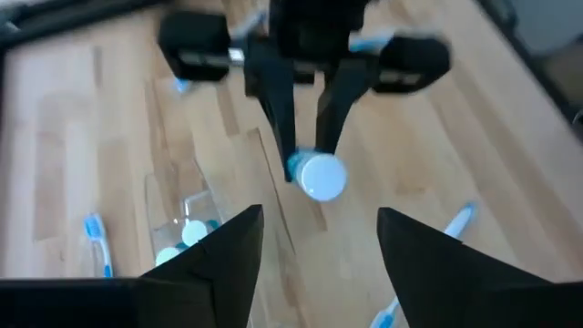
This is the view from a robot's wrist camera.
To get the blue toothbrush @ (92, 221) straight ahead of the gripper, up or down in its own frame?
down

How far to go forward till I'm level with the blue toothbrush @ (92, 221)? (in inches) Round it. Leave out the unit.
9

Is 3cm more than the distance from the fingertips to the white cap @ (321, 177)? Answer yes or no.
No.

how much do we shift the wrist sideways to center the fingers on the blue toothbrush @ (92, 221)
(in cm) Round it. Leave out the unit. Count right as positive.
-26

